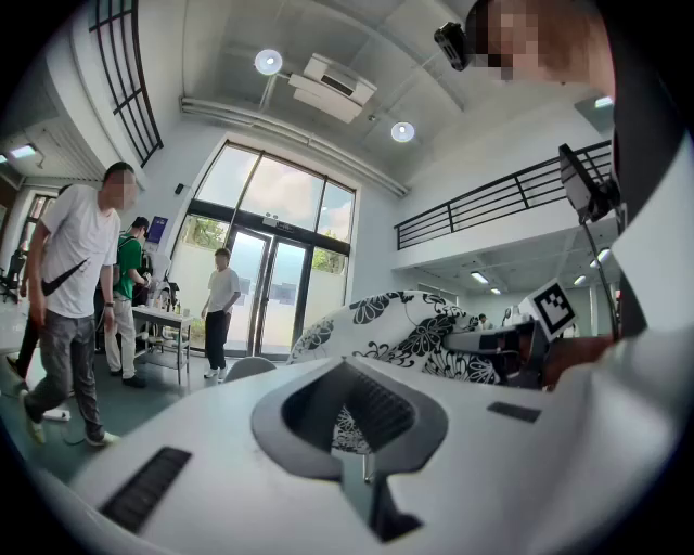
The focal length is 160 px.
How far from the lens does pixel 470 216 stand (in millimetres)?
2739

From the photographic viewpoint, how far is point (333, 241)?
12.011 ft

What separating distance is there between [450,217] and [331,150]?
3.109m

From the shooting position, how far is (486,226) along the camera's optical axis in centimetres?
235.0

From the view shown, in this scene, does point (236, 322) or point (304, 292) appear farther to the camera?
point (304, 292)

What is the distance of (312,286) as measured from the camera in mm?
3312

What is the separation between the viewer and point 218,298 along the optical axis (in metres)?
1.870

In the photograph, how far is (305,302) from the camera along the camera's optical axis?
3.157m

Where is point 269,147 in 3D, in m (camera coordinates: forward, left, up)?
(2.948, 1.722, 2.935)

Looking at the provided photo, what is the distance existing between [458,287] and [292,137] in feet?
24.755

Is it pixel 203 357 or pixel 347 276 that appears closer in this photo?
pixel 203 357

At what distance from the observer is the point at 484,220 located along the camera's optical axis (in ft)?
8.190

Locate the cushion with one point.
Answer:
(400, 325)

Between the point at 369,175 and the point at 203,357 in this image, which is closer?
the point at 203,357

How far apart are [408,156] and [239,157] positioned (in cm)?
470.9

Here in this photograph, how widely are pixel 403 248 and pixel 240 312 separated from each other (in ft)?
12.689

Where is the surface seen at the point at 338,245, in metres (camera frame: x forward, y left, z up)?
(3.717, 0.149, 0.722)

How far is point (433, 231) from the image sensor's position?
342.8 centimetres
